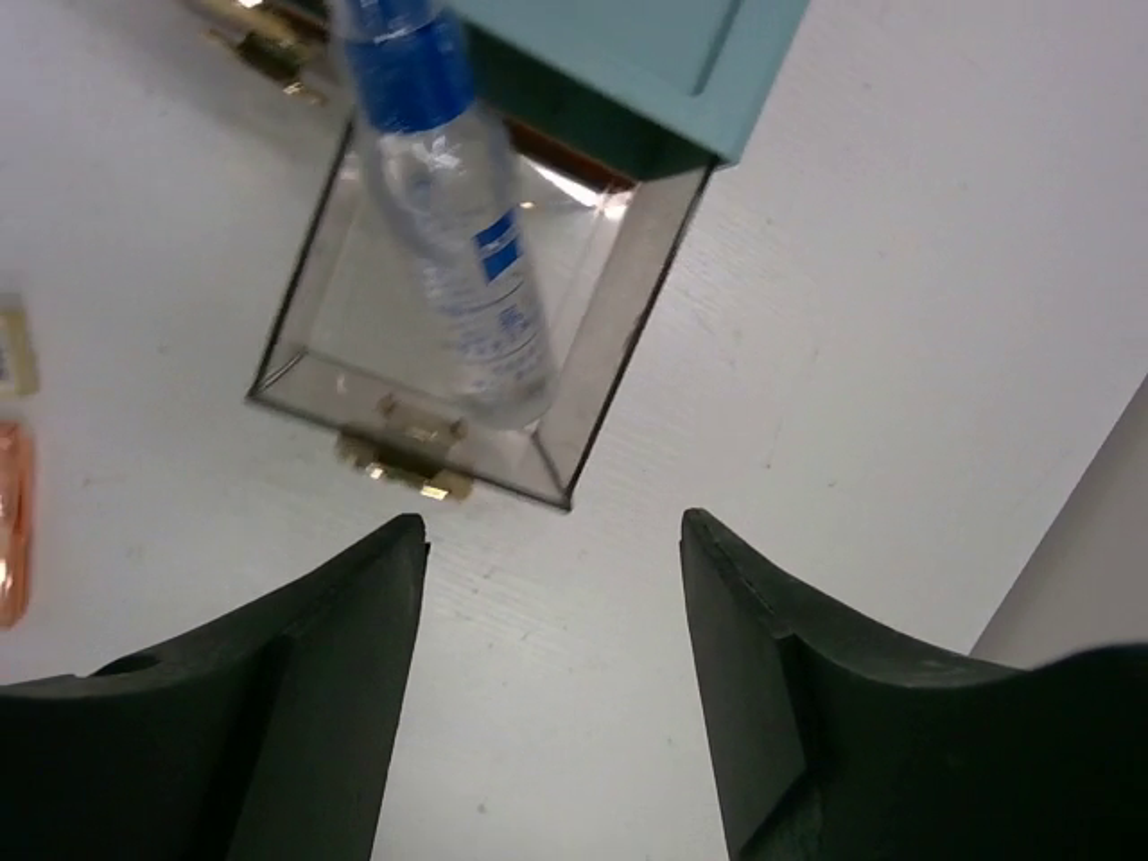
What's the blue cap located at (413, 79)'s width? Use cm.
2.2cm
What is the distance between the camera and the blue cap located at (413, 79)? Use cm.
13.2cm
